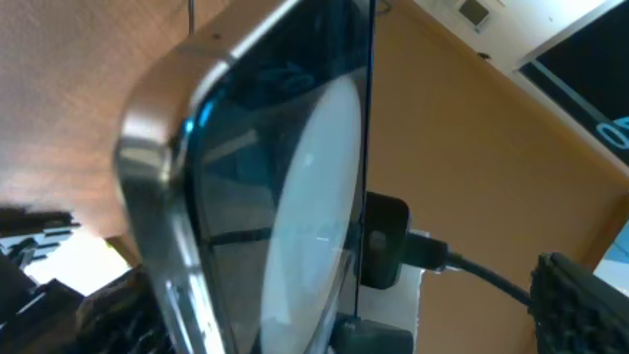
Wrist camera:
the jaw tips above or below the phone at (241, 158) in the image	below
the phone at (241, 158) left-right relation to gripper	left
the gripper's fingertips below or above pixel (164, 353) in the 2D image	above
